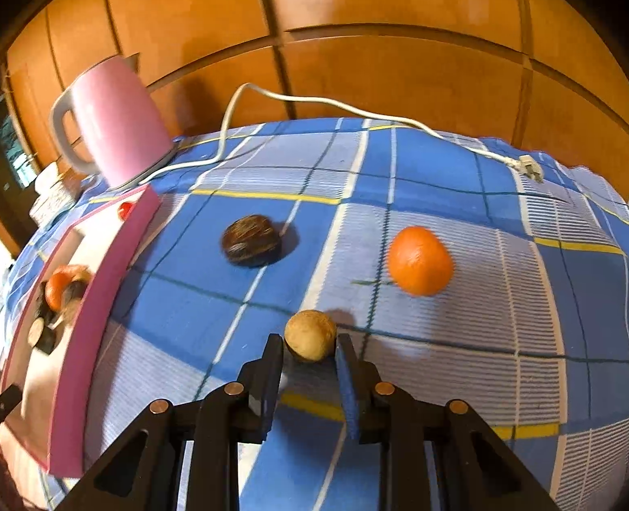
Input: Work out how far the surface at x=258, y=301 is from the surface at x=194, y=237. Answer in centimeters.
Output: About 9.7 centimeters.
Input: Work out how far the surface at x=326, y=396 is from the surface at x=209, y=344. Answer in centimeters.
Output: About 7.4 centimeters.
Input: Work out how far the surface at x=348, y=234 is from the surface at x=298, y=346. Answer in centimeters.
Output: About 9.8 centimeters.
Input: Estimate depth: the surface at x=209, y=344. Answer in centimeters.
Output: 13.2 centimeters or so.
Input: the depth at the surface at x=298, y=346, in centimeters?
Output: About 10.8 centimeters from the camera.
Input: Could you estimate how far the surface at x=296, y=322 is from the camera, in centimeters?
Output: The depth is 11.4 centimeters.
